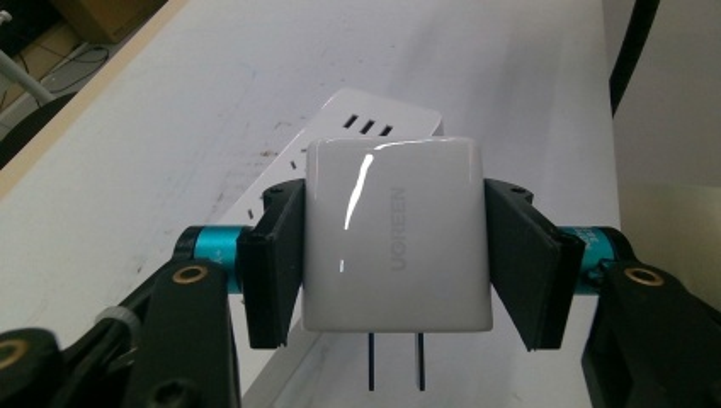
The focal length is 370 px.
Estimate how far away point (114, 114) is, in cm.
39.0
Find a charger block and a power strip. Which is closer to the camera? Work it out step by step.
Charger block: pixel (397, 267), depth ≈ 8.0 cm
Power strip: pixel (356, 114), depth ≈ 25.3 cm
Depths: 8.0 < 25.3
Closer to the camera: charger block
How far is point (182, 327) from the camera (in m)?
0.054
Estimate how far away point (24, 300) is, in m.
0.272
